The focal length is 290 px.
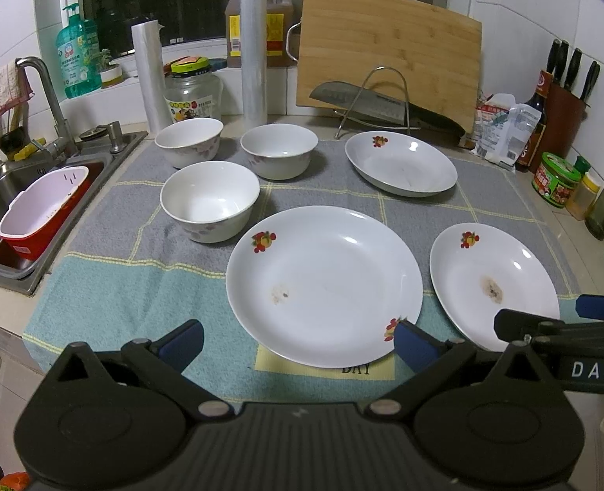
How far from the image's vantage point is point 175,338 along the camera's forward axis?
110 millimetres

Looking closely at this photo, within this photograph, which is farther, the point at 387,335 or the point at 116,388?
the point at 387,335

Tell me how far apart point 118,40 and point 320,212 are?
2.486ft

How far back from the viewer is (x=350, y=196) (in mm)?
395

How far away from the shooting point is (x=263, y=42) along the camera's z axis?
41.8 centimetres

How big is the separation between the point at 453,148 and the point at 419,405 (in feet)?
1.978

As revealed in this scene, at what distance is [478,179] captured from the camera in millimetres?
452

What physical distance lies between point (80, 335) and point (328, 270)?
0.280 meters

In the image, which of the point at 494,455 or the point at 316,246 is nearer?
the point at 494,455

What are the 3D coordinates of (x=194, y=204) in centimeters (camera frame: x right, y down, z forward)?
(-13.3, -5.1, 34.3)

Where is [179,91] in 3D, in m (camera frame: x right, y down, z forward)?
(-0.222, -0.284, 0.449)

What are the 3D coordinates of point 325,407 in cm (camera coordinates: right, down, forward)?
(0.5, 3.7, 5.9)

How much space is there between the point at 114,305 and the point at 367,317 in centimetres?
26.5

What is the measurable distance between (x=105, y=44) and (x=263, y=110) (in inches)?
21.40

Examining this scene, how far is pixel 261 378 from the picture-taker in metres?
0.227

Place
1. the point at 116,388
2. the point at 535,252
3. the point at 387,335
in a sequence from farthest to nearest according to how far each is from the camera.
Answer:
the point at 535,252 > the point at 387,335 > the point at 116,388

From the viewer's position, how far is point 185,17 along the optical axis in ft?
1.696

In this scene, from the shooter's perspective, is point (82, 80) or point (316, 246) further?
point (82, 80)

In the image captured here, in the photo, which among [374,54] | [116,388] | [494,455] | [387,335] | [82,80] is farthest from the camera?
[82,80]

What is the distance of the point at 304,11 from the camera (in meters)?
0.397

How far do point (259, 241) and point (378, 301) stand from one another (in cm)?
13.5

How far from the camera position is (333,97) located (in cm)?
47.2

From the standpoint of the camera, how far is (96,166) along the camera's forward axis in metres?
0.475
